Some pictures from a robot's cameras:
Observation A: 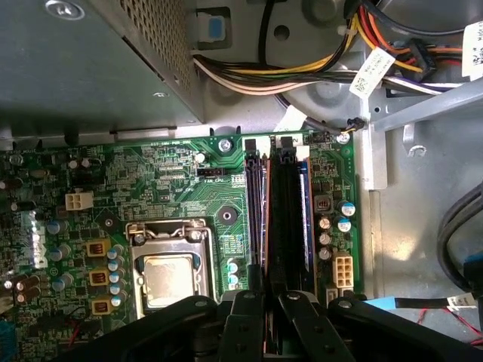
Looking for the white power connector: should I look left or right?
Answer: right
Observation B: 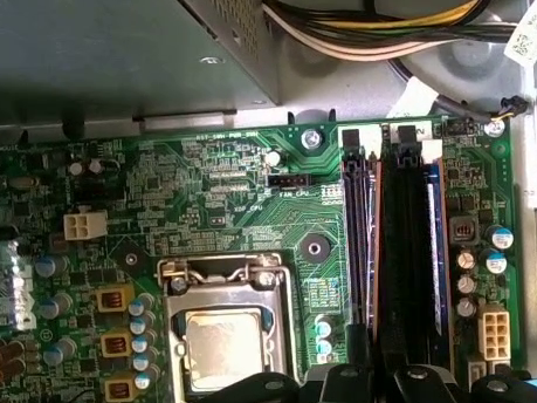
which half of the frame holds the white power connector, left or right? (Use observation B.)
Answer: right
